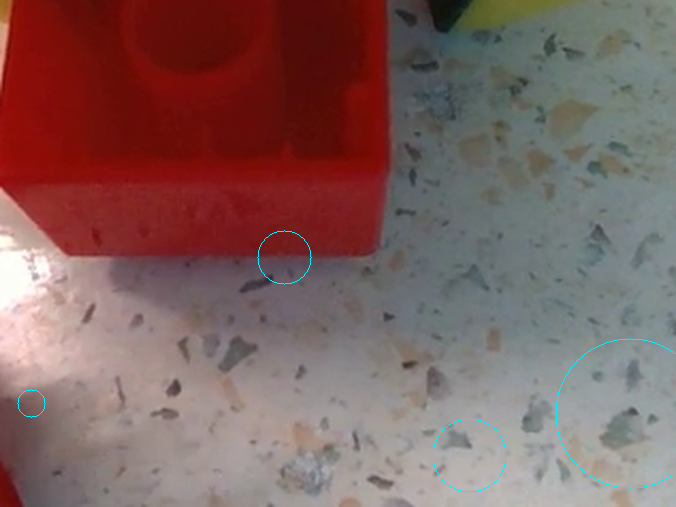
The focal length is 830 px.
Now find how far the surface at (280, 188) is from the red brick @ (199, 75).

Around 1.1 centimeters.

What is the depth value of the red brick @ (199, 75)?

Around 6.5 centimeters.

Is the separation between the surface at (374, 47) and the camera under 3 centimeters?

No.

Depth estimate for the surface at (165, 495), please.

Around 7.8 centimeters.

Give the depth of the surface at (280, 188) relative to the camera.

Around 6.7 centimeters.

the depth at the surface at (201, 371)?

Around 8.2 centimeters.

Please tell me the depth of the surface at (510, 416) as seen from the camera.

Around 8.0 centimeters.

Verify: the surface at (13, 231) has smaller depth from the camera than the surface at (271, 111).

No.

